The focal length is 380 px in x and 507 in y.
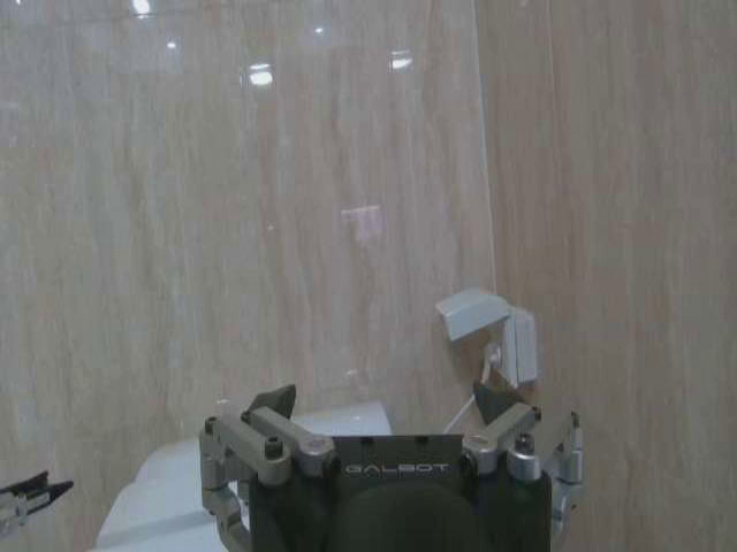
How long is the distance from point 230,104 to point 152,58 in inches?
6.37

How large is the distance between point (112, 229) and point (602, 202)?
0.832 metres

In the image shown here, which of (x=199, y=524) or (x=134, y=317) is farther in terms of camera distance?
(x=134, y=317)

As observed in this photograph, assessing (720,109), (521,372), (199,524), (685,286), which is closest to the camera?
(720,109)

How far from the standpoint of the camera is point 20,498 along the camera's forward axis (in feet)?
1.360

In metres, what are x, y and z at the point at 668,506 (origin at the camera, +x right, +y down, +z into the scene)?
(0.318, 0.182, 0.392)

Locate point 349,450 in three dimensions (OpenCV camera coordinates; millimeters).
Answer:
(-7, 44, 128)

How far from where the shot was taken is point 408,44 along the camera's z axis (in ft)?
2.489

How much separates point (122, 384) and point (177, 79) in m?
0.461

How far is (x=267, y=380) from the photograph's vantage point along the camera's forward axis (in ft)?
2.510

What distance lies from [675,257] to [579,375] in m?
0.211

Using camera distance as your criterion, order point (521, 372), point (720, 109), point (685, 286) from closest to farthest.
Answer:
point (720, 109) < point (685, 286) < point (521, 372)

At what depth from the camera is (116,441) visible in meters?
0.715

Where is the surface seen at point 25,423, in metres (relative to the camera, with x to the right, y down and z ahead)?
(-0.653, 0.205, 0.701)

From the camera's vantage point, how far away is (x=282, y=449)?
0.410 feet

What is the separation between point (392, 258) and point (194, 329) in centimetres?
41.1

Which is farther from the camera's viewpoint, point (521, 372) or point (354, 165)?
point (354, 165)

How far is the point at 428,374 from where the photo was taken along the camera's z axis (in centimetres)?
77.7

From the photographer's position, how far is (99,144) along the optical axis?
2.357 ft

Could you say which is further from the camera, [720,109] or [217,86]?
[217,86]

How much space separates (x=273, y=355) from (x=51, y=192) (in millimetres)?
483

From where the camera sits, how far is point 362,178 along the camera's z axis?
2.487ft

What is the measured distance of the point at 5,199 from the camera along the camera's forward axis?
70.2 cm
